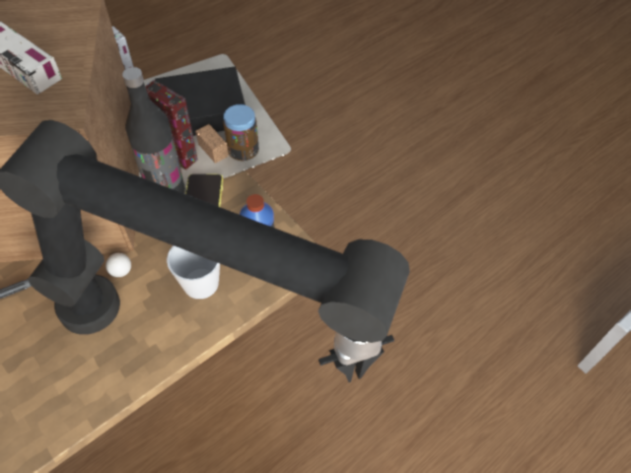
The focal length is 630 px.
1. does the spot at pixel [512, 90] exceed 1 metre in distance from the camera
yes
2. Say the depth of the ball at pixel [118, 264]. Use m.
about 1.12 metres
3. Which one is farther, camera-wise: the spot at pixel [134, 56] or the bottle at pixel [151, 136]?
the spot at pixel [134, 56]
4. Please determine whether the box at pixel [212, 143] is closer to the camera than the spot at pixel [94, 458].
yes
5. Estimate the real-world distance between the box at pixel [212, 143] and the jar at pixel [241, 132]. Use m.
about 0.08 metres
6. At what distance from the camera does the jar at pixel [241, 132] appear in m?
about 1.23 metres
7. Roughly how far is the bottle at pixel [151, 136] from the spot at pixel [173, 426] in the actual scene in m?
about 0.97 metres
